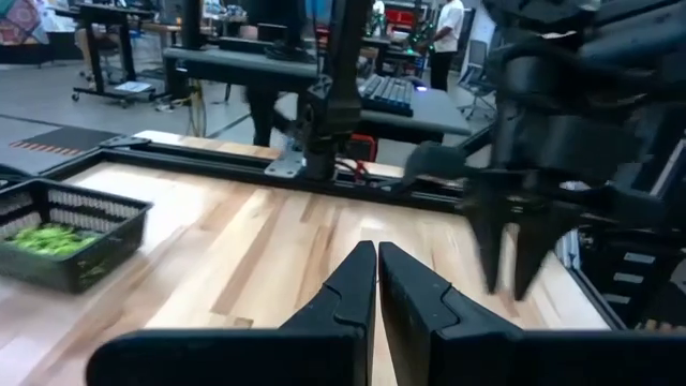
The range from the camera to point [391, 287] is 85 millimeters.
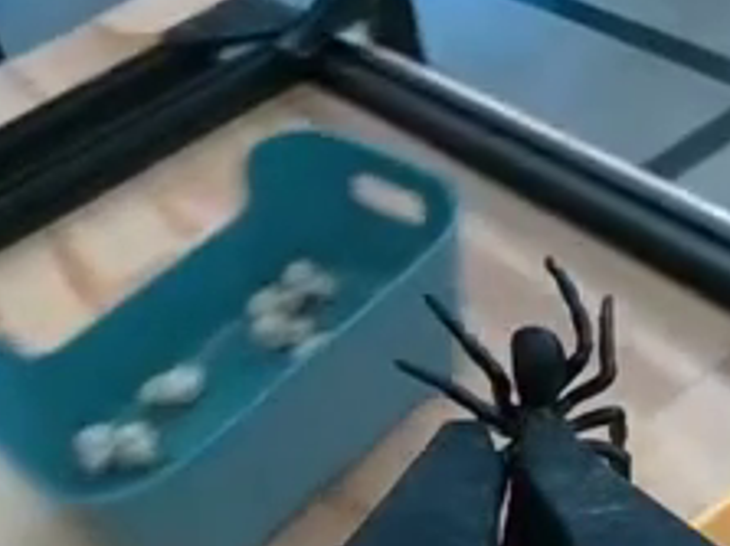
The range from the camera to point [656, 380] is 336 millimeters.
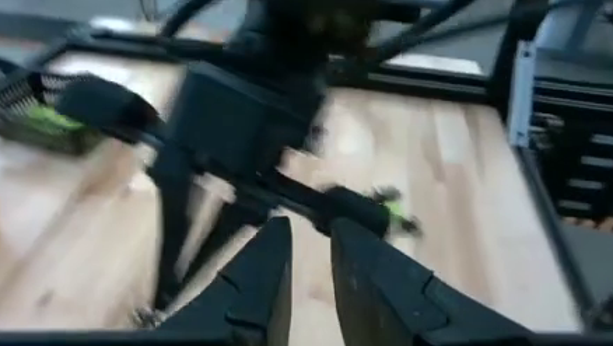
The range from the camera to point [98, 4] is 3366 millimeters.
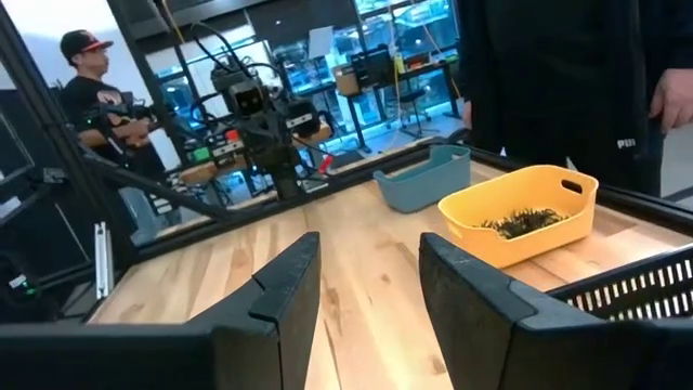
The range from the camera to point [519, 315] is 61 millimeters.
